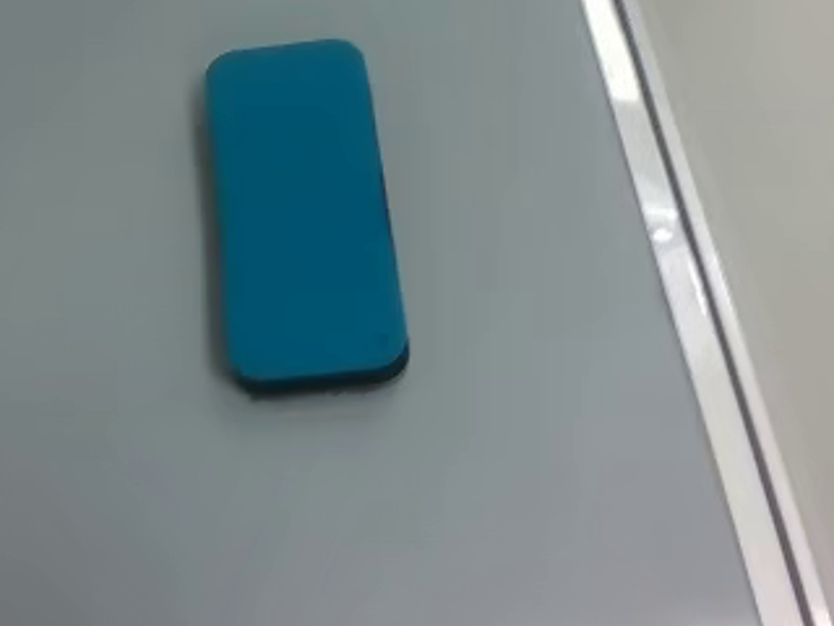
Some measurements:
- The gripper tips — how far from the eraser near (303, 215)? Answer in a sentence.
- The distance separating the eraser near (303, 215) from the fingertips is 35.2 cm.
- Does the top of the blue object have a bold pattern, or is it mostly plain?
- It is mostly plain, with no bold pattern on it.
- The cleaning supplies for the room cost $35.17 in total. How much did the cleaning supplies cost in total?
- $35.17
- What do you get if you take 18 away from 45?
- Taking 18 away from 45 leaves 27.
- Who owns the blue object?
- Can't tell from the photo
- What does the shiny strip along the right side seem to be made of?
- Metal, by the look of it
